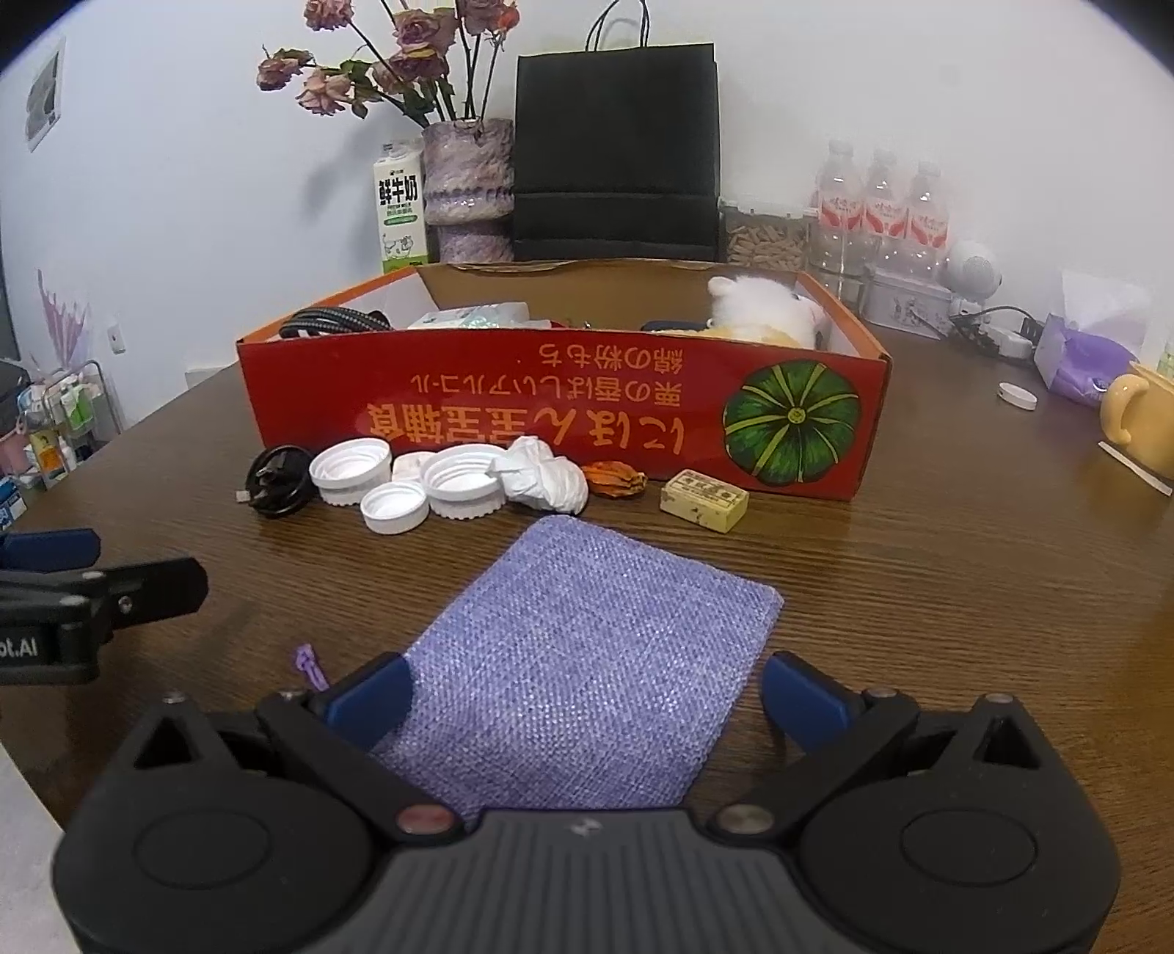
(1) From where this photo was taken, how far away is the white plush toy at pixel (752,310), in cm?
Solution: about 24.8 cm
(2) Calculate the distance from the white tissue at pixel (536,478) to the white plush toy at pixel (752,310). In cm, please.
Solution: about 14.1 cm
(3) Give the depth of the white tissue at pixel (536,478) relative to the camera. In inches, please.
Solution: about 8.4 in
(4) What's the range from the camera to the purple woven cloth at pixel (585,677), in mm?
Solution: about 156 mm
